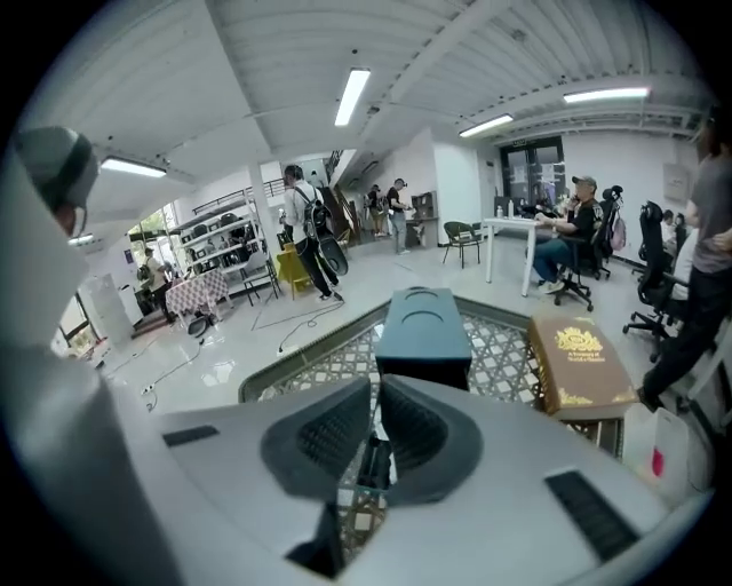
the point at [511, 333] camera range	33.3 centimetres
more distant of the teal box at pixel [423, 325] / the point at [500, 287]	the point at [500, 287]
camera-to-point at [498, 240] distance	358.7 centimetres
